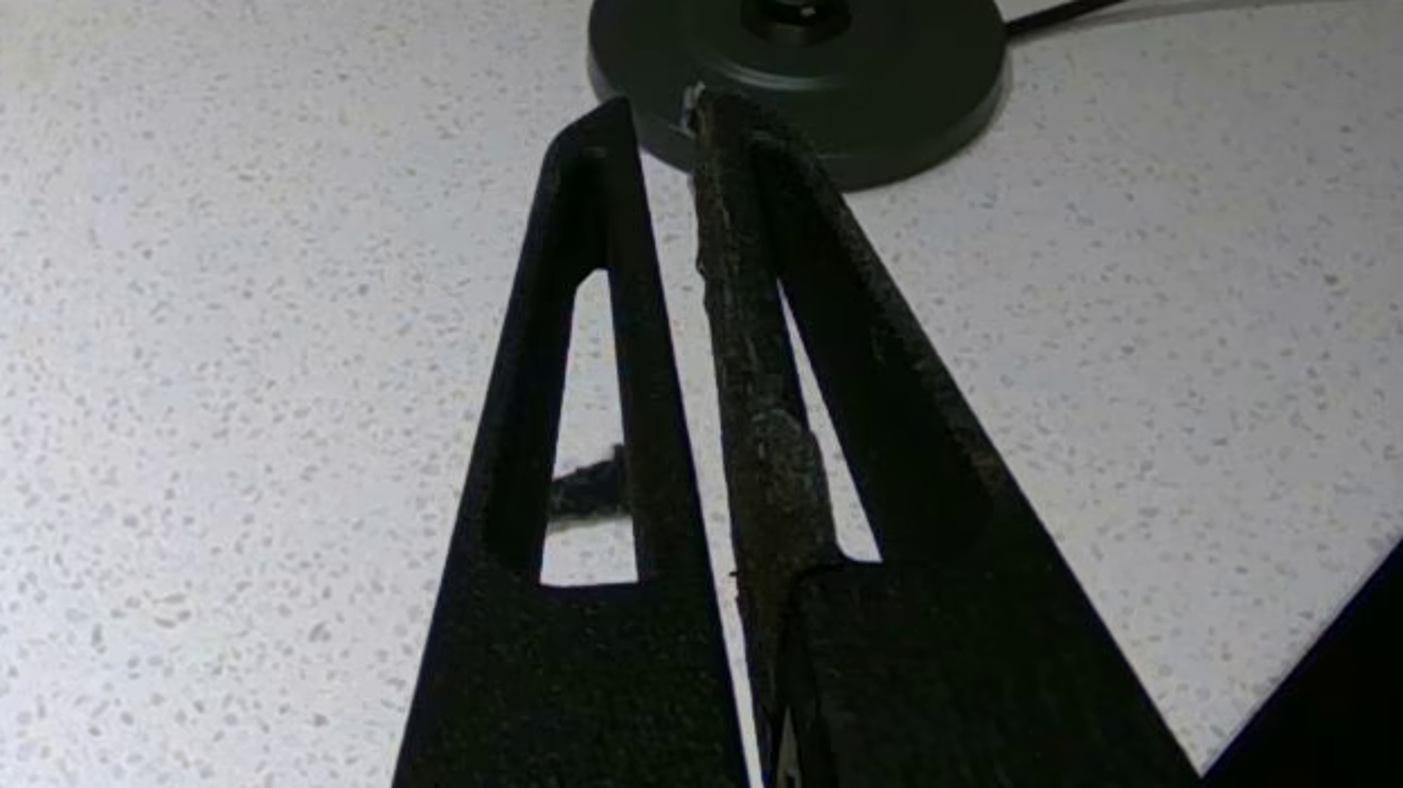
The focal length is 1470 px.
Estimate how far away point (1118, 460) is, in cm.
37.2
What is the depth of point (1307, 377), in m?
0.389
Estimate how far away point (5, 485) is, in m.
0.388
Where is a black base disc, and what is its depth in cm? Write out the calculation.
Position in the image: (805, 10)
Edges: (591, 19), (1002, 71)
Span in the image = √((1002 − 591)² + (71 − 19)²) = 414 px
True span ≈ 13.5 cm
Distance = focal length × true span ÷ span in the image = 1470 × 13.5 ÷ 414 = 47.9 cm
